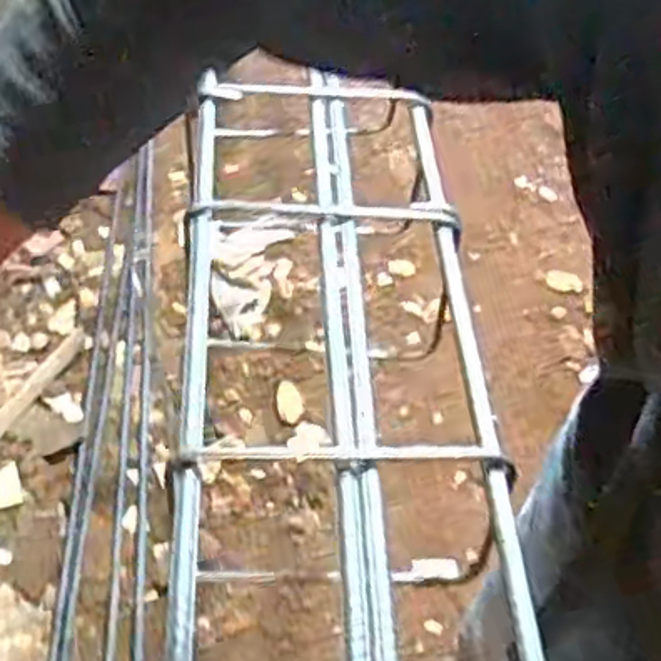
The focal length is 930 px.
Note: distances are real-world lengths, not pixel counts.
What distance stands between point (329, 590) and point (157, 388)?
41.9cm

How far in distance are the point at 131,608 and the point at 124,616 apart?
14mm

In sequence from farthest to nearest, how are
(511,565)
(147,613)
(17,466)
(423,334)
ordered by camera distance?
(423,334)
(17,466)
(147,613)
(511,565)

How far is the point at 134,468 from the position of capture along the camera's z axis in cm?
143.0

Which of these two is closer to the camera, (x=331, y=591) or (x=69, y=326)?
(x=331, y=591)

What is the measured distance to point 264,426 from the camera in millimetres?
1485

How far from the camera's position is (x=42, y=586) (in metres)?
1.319

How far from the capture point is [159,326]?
160.3 cm

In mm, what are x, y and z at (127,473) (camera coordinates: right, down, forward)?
(-313, 219, 1424)

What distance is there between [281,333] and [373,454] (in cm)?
99.1

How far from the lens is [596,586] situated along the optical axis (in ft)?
2.157

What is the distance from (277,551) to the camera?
4.517 feet

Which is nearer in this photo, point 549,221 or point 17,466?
point 17,466

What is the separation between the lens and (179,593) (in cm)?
52.5

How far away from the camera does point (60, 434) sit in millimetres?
1453

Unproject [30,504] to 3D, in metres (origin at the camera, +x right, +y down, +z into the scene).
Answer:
(-0.455, 0.265, 1.391)

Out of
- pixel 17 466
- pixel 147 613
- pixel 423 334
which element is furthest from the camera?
pixel 423 334

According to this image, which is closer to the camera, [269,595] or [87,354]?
[269,595]

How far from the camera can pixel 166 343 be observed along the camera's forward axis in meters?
1.585

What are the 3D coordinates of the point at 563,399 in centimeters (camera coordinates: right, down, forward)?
(36.1, 10.5, 154.6)

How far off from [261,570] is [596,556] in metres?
0.776

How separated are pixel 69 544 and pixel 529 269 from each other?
0.896 m

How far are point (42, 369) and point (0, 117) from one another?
47.77 inches
